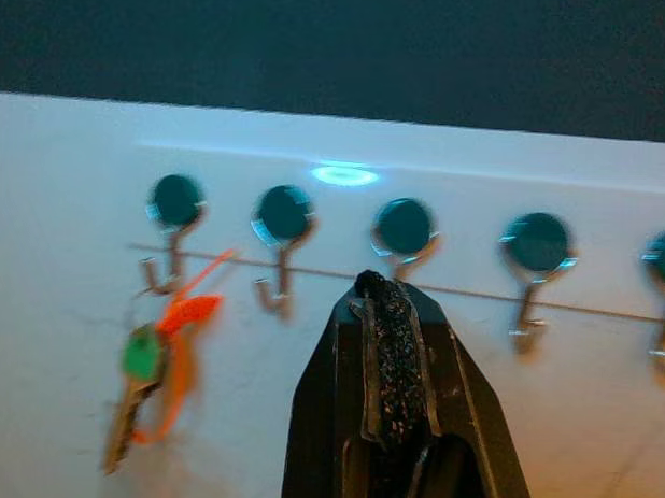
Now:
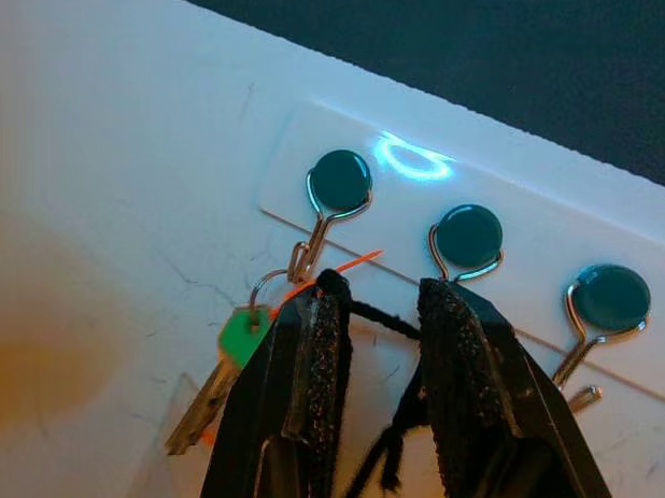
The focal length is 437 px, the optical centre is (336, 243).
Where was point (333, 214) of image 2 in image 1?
[179, 230]
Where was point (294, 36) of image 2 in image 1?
[114, 98]
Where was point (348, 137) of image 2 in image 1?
[177, 165]
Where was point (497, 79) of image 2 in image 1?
[275, 82]
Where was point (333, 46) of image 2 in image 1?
[146, 97]
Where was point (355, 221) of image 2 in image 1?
[198, 230]
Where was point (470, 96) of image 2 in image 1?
[260, 102]
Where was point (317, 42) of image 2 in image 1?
[133, 97]
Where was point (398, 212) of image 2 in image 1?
[232, 212]
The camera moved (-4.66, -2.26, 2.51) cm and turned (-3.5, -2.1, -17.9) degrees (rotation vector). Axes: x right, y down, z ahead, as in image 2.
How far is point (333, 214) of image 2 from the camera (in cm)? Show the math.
Match in image 1: (179, 230)
Lens distortion: small
Without the rotation = (179, 230) rotated by (3.5, 2.1, 17.9) degrees = (211, 159)
Disparity in x = 211 - 333 = -122 px
Pixels from centre = 211 - 336 = -125 px
Depth = (focal length * move right - pixels from centre * move ahead) / disparity = (437 * (-4.66) - (-125) * 2.51) / (-122) = (-2036.42 - (-313.75)) / (-122) = -1722.67 / (-122) = 14.1 cm
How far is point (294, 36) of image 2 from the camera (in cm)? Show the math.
Match in image 1: (114, 98)
Lens distortion: small
Without the rotation = (114, 98) rotated by (3.5, 2.1, 17.9) degrees = (188, 11)
Disparity in x = 188 - 294 = -106 px
Pixels from centre = 188 - 336 = -148 px
Depth = (focal length * move right - pixels from centre * move ahead) / disparity = (437 * (-4.66) - (-148) * 2.51) / (-106) = (-2036.42 - (-371.48)) / (-106) = -1664.94 / (-106) = 15.7 cm
